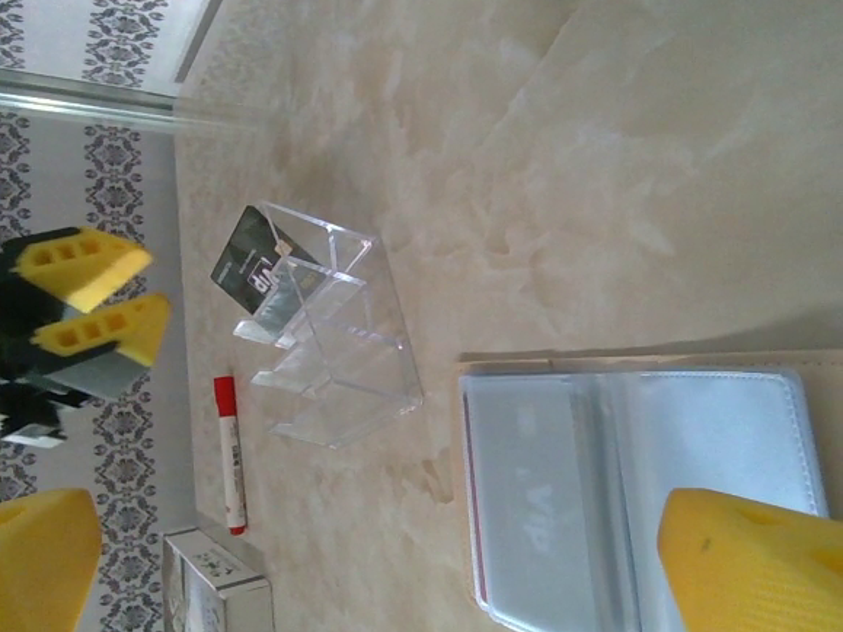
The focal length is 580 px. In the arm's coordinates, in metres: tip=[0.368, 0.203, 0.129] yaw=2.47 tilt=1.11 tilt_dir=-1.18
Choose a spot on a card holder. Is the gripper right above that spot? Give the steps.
Card holder: at (727, 441)
Spot straight below the gripper: (741, 436)
Error right in the picture ≈ -0.004 m
Error up in the picture ≈ -0.002 m
Picture right, in the arm's axes = (cos(yaw), sin(yaw)) = (cos(2.47), sin(2.47)) = (-0.783, 0.622)
Picture up, in the arm's axes = (-sin(yaw), cos(yaw)) = (-0.622, -0.783)
Move = error right × picture right + error up × picture up = -0.004 × (-0.783, 0.622) + (-0.002) × (-0.622, -0.783) = (0.004, -0.001) m
Goal = tip + move = (0.368, 0.203) + (0.004, -0.001) = (0.372, 0.202) m
Length of the move = √(0.004² + (-0.001)²) = 0.004 m
Lined up (within 0.02 m)? 0.004 < 0.02, so yes
